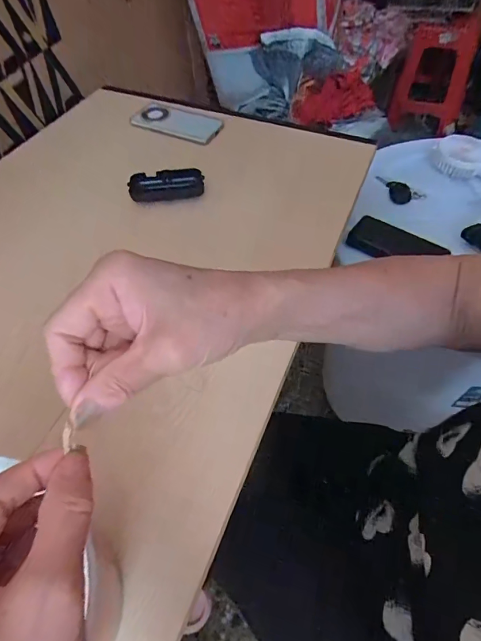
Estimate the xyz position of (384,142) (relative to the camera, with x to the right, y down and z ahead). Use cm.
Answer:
(46.5, -57.7, 123.4)

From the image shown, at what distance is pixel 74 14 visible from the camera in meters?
1.14

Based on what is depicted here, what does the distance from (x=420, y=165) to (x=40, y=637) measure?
91.1 centimetres

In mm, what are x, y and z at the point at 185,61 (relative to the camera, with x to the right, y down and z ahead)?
(-173, -813, 1197)

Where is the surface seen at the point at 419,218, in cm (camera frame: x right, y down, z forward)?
(33.1, -18.8, 70.5)

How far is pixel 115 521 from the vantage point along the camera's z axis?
0.33 meters

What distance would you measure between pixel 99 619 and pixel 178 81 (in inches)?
56.50

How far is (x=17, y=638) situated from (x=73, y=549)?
0.03 metres

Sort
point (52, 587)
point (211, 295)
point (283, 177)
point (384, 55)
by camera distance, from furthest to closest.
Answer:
point (384, 55) → point (283, 177) → point (211, 295) → point (52, 587)

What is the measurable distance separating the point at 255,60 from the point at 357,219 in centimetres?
81.3

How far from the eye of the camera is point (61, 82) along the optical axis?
2.699 ft

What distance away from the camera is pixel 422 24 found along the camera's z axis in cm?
164.4

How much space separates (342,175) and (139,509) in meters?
0.65

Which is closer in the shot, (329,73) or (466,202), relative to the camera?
(466,202)

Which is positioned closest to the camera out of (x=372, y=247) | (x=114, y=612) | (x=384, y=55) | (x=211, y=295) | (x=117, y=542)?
(x=211, y=295)

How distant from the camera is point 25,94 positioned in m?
0.76

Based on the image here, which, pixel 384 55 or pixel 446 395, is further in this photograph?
pixel 384 55

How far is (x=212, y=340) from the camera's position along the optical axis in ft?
0.68

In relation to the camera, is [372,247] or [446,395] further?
[446,395]

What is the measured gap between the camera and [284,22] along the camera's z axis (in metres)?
1.18

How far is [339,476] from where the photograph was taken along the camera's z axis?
492 mm

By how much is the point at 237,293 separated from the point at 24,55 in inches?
32.76

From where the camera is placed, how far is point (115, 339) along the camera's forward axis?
233 mm
